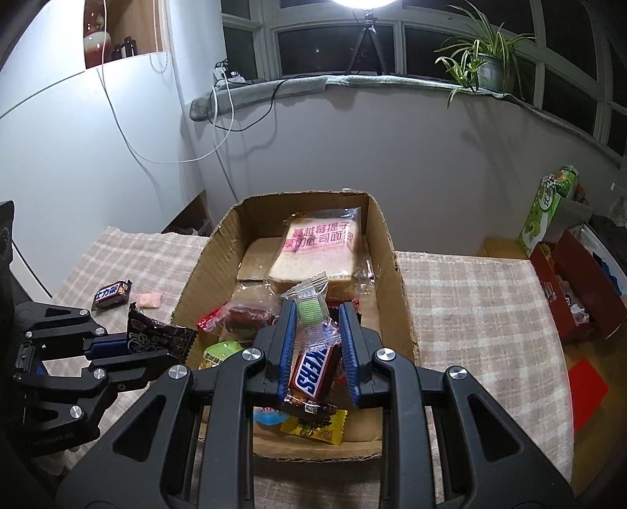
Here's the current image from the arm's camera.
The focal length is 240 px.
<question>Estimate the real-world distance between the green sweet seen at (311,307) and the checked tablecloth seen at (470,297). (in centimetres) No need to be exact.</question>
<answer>Approx. 20 cm.</answer>
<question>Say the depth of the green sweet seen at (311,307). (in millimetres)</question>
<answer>Approx. 119 mm.</answer>
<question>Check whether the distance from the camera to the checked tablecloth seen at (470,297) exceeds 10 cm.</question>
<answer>Yes.</answer>
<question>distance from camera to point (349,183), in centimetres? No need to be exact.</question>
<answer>Approx. 64 cm.</answer>
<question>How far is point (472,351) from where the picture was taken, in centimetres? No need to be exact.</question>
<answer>Approx. 17 cm.</answer>
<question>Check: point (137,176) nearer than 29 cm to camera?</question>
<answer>No.</answer>
